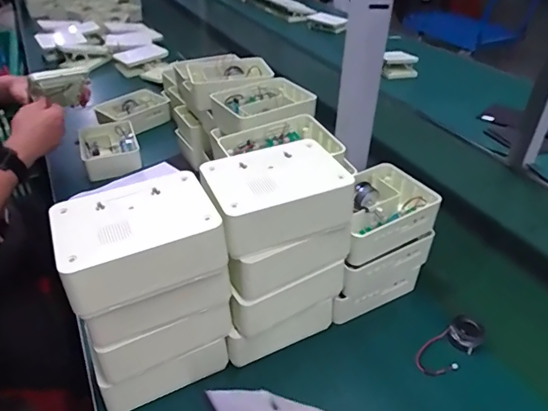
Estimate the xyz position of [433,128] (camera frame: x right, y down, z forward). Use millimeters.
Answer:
(364, -176, 1021)

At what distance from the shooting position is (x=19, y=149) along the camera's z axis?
73.7 centimetres

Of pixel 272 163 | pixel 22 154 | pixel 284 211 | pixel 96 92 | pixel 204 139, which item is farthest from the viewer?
pixel 96 92

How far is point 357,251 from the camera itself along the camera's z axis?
0.524m

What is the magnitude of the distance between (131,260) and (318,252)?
0.201m

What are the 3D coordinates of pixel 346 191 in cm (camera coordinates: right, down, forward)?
(7.3, -1.4, 45.1)

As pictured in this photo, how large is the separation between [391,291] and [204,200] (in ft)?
1.028

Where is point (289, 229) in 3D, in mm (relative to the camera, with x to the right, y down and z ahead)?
(16, 24, 445)

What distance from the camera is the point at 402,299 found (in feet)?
2.020

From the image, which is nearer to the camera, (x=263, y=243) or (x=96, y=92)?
(x=263, y=243)

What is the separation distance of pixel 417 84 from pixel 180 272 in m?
1.121

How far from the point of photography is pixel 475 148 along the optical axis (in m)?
0.980

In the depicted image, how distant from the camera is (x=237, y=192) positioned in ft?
1.435

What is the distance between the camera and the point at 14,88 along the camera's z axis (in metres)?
0.811

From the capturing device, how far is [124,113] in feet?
3.385

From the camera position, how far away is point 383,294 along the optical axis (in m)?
0.596

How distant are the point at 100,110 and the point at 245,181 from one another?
0.694m

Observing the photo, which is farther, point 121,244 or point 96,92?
point 96,92

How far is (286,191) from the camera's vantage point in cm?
43.8

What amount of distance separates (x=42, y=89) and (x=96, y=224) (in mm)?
523

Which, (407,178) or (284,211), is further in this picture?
(407,178)

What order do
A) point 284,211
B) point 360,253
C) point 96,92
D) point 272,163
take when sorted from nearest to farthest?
point 284,211 → point 272,163 → point 360,253 → point 96,92

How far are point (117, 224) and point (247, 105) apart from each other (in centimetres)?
35.6
